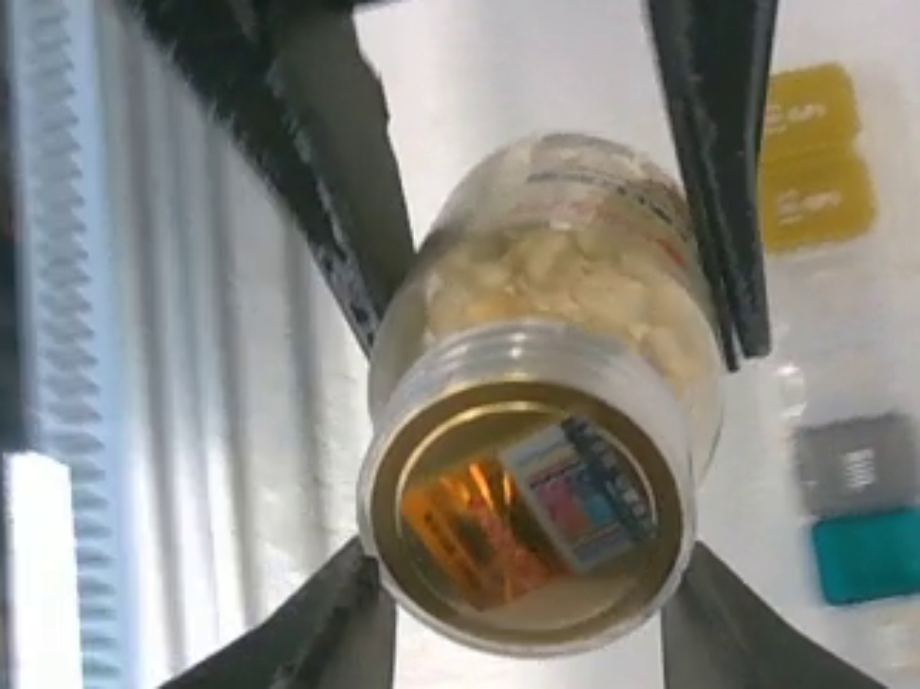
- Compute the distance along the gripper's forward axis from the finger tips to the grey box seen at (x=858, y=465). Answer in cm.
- 13.2 centimeters
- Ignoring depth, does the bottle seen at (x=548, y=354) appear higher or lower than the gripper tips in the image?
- higher
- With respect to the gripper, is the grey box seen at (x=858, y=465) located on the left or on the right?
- right
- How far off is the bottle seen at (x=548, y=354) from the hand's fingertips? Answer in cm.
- 3.7 centimeters
